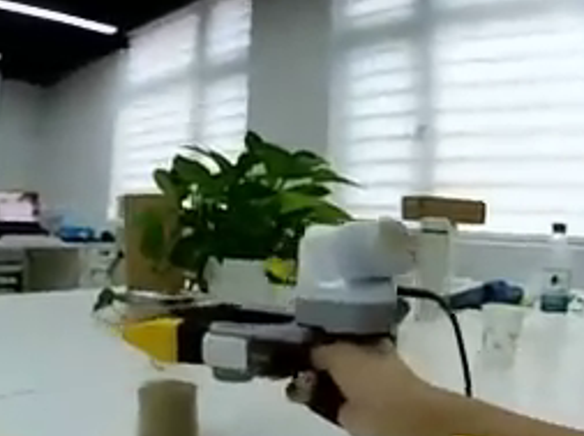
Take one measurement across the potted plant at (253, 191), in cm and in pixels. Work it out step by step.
True size ≈ 29.4 cm
Opposite edges: (183, 269), (292, 150)
Size in pixels = √((292 - 183)² + (269 - 150)²) = 161 px
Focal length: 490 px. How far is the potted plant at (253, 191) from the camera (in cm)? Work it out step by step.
Distance = focal length · true size / size in pixels = 490 · 29.4 / 161 = 89.5 cm
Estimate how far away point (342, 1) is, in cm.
260.1
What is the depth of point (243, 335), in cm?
29.6
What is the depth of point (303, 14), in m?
2.785
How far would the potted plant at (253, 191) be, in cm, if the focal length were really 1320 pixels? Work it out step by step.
Distance = focal length · true size / size in pixels = 1320 · 29.4 / 161 = 241.0 cm
